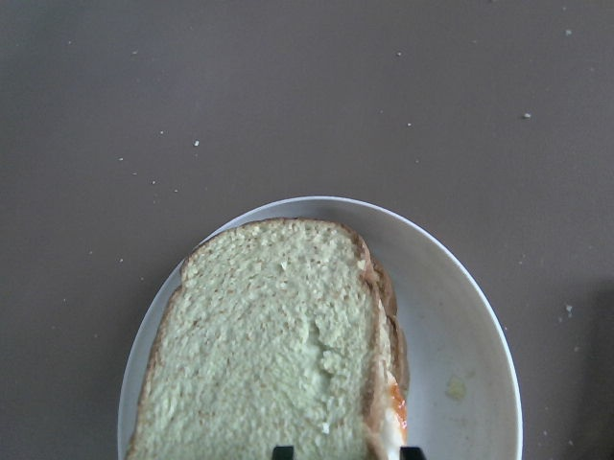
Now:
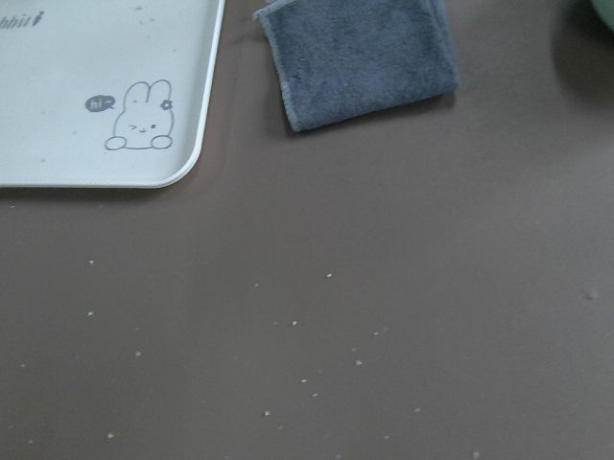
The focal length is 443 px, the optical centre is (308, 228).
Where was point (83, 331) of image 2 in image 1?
[483, 17]
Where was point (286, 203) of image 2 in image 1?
out of view
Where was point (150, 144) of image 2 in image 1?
out of view
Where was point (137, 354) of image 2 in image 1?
[565, 33]
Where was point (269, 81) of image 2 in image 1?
out of view
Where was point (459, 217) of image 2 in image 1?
out of view
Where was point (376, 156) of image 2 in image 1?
out of view
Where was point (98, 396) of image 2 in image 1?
[504, 78]
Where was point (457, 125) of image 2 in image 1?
out of view
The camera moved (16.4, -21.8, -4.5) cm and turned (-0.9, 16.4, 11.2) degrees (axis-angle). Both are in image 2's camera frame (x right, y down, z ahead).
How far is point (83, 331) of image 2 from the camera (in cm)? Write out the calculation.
In image 1: (483, 17)
Lens distortion: small
Corrected for the turn = (483, 17) rotated by (0.9, -16.4, -11.2) degrees = (308, 4)
Parallax in y = 4 - 331 = -327 px
Pixels from centre = 4 - 228 = -224 px
Depth = (focal length * move down - pixels from centre * move ahead) / parallax = (443 * (-21.8) - (-224) * (-4.5)) / (-327) = (-9657.4 - 1008) / (-327) = -10665.4 / (-327) = 32.6 cm
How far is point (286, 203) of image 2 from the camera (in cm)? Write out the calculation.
In image 1: out of view, so can't triangulate
Depth by eye: about 32.0 cm
